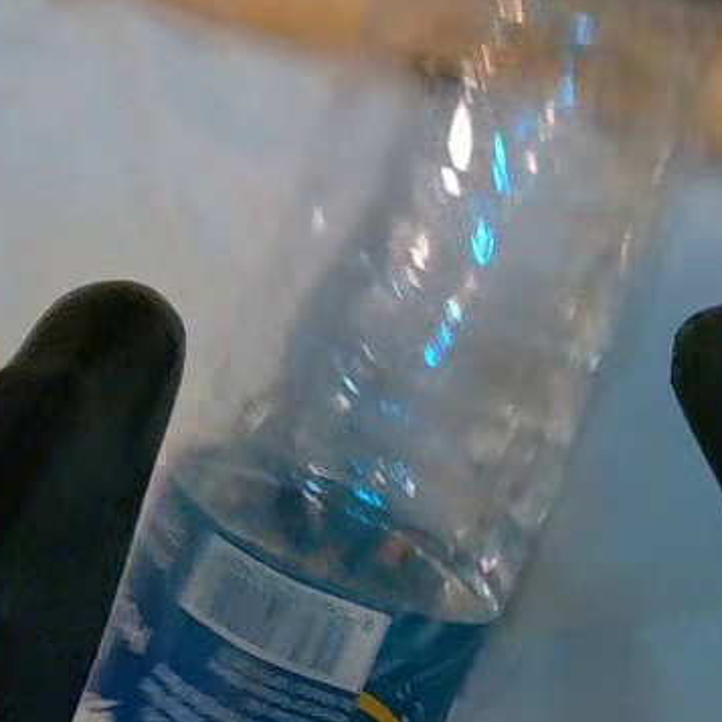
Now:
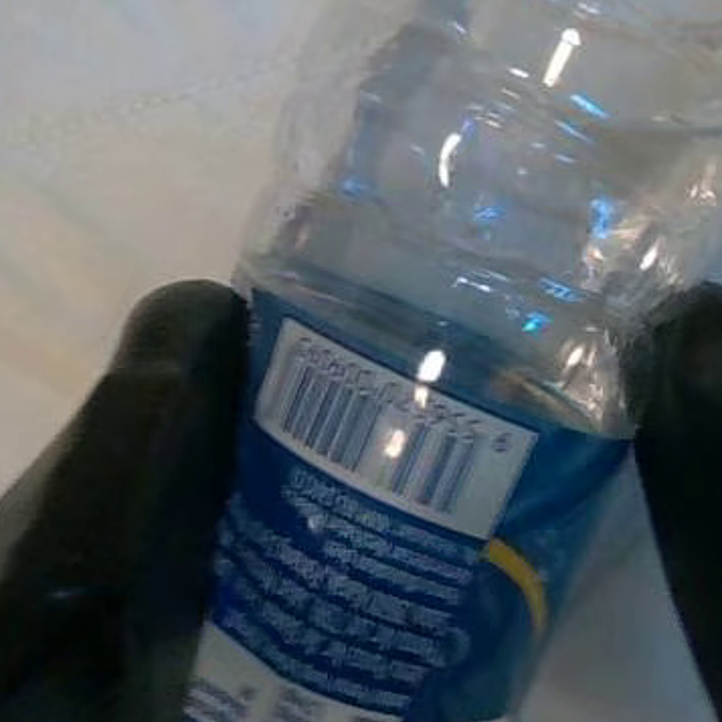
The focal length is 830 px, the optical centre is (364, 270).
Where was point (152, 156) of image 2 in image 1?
hidden
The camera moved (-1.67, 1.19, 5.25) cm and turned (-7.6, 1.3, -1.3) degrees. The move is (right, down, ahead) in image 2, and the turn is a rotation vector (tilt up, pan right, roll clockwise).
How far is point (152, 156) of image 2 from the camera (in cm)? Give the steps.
In image 1: hidden, so can't triangulate
Estimated depth ≈ 13.2 cm
